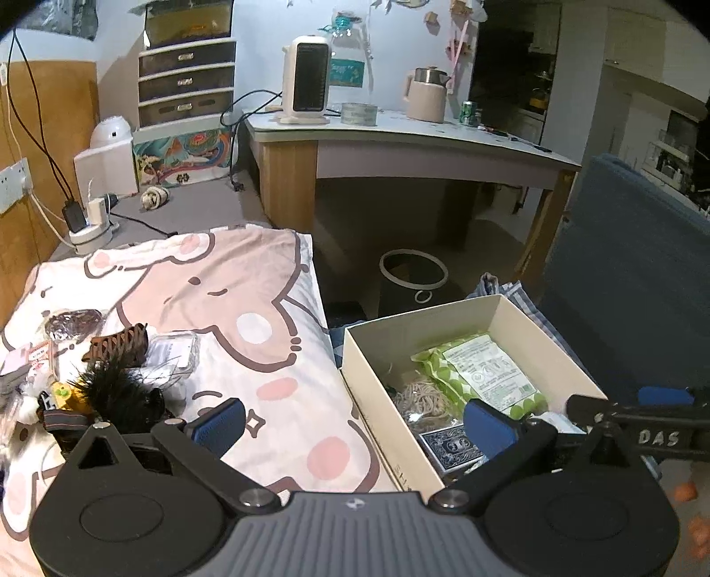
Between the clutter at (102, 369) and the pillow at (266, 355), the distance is 21.1 centimeters.
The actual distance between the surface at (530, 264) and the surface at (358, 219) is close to 87.4 centimeters.
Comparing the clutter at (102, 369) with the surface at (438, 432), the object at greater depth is the surface at (438, 432).
